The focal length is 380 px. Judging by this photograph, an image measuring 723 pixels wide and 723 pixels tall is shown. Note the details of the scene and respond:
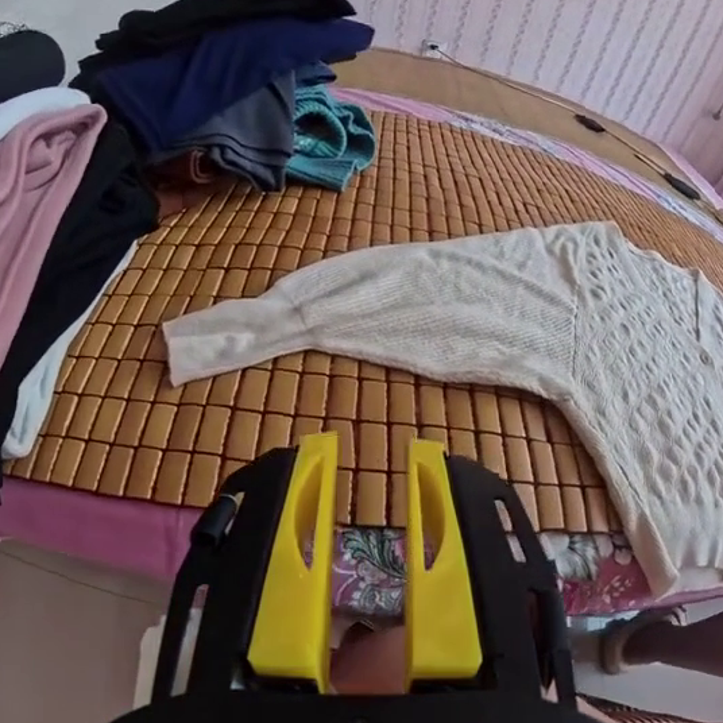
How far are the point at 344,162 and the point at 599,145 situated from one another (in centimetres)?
114.9

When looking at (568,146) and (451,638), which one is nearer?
(451,638)

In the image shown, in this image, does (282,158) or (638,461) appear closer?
(638,461)

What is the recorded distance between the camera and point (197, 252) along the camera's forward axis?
1.501ft

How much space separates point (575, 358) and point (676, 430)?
0.536 feet

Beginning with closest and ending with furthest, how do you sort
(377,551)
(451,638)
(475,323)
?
(451,638)
(377,551)
(475,323)

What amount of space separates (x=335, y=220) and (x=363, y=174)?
0.158m

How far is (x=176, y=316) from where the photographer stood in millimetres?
391

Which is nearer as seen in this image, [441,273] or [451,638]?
[451,638]

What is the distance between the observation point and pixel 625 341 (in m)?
0.445

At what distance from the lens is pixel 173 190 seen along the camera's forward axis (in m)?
0.474

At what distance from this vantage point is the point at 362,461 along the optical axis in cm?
31.4

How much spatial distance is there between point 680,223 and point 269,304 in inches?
47.08

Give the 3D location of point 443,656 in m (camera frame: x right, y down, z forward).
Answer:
(0.015, 0.051, 0.053)

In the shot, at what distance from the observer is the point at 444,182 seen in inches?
25.29

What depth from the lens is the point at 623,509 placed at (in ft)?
0.990

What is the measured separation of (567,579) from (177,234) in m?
0.613

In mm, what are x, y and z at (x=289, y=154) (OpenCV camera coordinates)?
(-100, -292, 496)

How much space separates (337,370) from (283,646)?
1.038 feet

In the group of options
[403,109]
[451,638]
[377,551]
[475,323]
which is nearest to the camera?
[451,638]

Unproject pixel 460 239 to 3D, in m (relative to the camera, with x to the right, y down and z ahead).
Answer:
(0.138, -0.176, 0.523)

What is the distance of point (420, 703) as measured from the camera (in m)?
0.041

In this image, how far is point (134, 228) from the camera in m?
0.377
